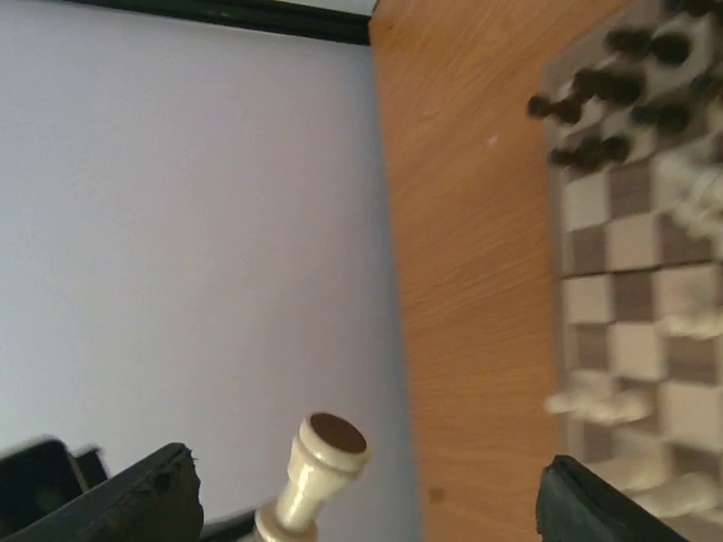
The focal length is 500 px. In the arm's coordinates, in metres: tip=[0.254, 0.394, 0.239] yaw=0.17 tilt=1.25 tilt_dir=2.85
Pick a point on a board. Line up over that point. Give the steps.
Board: at (628, 267)
Spot straight below the gripper: right of the image
Offset right in the image ≈ -0.121 m
Offset up in the image ≈ 0.043 m
Image right, in the arm's axes = (cos(yaw), sin(yaw)) = (cos(0.17), sin(0.17)) = (0.986, 0.169)
Image up, in the arm's axes = (-sin(yaw), cos(yaw)) = (-0.169, 0.986)
Move = offset right × image right + offset up × image up = -0.121 × (0.986, 0.169) + 0.043 × (-0.169, 0.986) = (-0.127, 0.022) m
New position = tip + move = (0.254, 0.394) + (-0.127, 0.022) = (0.127, 0.416) m
Length of the move = √((-0.127)² + 0.022²) = 0.129 m
Lined up already (within 0.02 m)? 0.129 ≥ 0.02, so no
